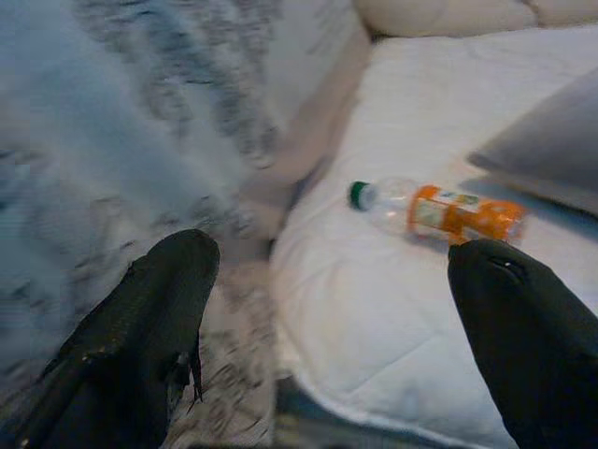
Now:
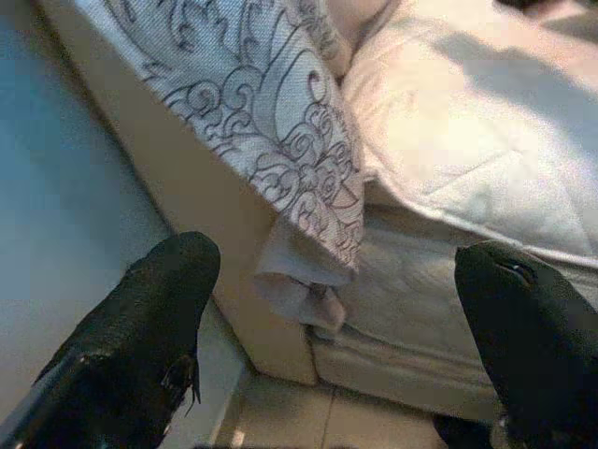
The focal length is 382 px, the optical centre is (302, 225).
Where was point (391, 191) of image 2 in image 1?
[309, 390]
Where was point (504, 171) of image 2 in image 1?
[431, 360]
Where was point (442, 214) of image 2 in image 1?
[368, 416]
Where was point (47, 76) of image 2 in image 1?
out of view
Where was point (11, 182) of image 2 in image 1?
out of view
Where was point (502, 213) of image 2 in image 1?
[434, 410]
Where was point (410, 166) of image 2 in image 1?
[329, 358]
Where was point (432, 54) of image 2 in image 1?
[358, 220]
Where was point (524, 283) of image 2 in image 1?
on the gripper
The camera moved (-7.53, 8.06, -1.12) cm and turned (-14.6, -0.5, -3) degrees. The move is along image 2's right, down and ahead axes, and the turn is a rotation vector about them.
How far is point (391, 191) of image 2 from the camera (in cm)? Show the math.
Match in image 1: (309, 390)
Lens distortion: small
Without the rotation = (309, 390) rotated by (14.6, 0.5, 3) degrees = (306, 284)
Disparity in y = 284 - 191 = 93 px
Pixels from centre = 284 - 225 = 59 px
Depth = (focal length * move down - pixels from centre * move ahead) / disparity = (382 * 8.06 - 59 * (-1.12)) / 93 = (3078.92 - (-66.08)) / 93 = 3145 / 93 = 33.8 cm
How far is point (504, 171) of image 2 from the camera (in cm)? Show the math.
Match in image 1: (431, 360)
Lens distortion: small
Without the rotation = (431, 360) rotated by (14.6, 0.5, 3) degrees = (423, 264)
Disparity in y = 264 - 171 = 93 px
Pixels from centre = 264 - 225 = 39 px
Depth = (focal length * move down - pixels from centre * move ahead) / disparity = (382 * 8.06 - 39 * (-1.12)) / 93 = (3078.92 - (-43.68)) / 93 = 3122.6 / 93 = 33.6 cm
